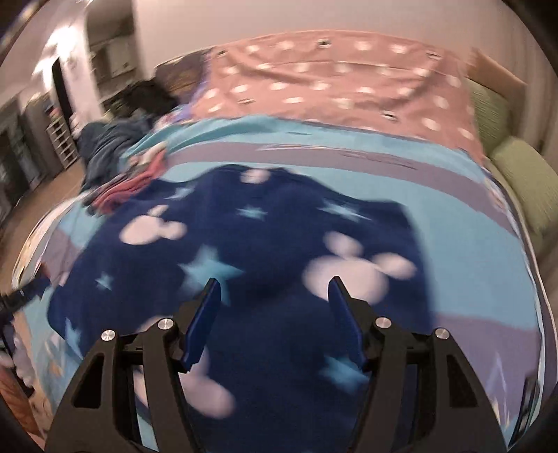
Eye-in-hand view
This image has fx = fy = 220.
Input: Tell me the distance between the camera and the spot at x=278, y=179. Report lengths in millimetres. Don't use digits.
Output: Two hundred eighty-nine millimetres.
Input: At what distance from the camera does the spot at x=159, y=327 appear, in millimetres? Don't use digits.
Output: Sixty-seven millimetres.
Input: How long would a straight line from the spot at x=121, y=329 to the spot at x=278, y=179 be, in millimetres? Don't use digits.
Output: Two hundred sixty-three millimetres.
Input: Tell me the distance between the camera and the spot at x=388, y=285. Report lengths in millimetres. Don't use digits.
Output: One hundred seventy-four millimetres.
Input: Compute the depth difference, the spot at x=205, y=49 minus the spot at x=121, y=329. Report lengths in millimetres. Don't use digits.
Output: Eight hundred eleven millimetres.
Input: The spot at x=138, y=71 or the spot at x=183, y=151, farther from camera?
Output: The spot at x=138, y=71.
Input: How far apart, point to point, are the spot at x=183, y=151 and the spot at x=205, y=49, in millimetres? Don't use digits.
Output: Nine hundred ninety millimetres.
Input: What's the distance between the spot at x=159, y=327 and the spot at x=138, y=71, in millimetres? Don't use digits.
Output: Four thousand one hundred sixty-nine millimetres.
